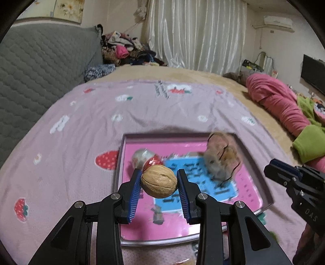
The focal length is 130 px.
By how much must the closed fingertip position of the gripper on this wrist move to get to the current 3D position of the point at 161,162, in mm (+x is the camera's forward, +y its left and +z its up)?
(79, -1, -4)

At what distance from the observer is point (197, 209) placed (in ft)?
0.230

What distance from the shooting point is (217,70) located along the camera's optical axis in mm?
2240

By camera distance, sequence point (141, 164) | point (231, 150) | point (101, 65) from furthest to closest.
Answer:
point (101, 65), point (231, 150), point (141, 164)

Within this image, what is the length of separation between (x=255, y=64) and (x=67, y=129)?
11.680ft

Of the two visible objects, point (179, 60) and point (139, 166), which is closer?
point (139, 166)

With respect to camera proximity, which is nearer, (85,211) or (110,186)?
(85,211)

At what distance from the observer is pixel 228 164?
23.2 centimetres

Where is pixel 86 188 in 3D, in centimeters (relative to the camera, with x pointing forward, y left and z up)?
(19.6, 14.1, -9.1)

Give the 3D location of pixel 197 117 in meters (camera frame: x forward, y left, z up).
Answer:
(0.398, -0.120, 0.073)

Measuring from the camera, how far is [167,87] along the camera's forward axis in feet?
2.027

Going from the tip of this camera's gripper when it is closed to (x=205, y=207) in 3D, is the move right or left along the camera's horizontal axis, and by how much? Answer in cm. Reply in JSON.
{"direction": "right", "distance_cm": 2.9}

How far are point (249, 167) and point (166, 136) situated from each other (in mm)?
226

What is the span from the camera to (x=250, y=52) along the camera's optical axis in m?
1.897

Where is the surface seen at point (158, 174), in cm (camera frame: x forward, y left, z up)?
(10.4, 0.2, -2.9)

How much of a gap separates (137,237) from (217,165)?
19.9 centimetres

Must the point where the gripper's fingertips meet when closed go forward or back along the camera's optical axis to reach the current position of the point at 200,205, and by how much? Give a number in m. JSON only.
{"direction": "back", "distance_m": 0.058}

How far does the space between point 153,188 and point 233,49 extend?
319.5 cm

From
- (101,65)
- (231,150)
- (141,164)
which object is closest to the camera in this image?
(141,164)

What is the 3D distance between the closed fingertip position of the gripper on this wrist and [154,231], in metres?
0.112

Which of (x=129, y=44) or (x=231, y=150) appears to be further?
(x=129, y=44)

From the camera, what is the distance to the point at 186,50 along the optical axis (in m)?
1.882

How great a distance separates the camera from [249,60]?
6.739ft

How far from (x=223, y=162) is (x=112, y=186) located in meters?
0.228

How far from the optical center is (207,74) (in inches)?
46.57

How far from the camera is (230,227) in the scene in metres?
0.058

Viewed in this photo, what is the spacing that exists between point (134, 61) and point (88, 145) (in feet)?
4.929
